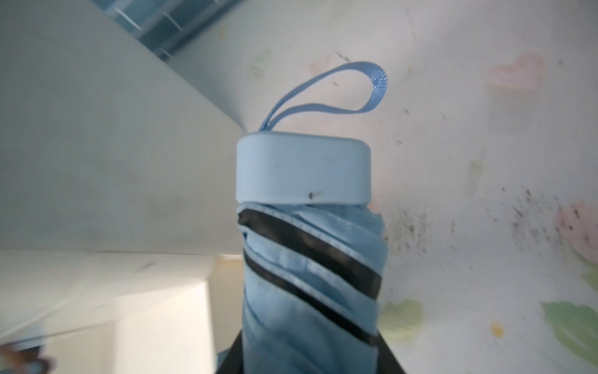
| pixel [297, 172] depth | 6.3 centimeters |
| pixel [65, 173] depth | 10.0 centimeters |
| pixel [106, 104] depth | 12.8 centimeters |
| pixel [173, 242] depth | 13.7 centimeters |
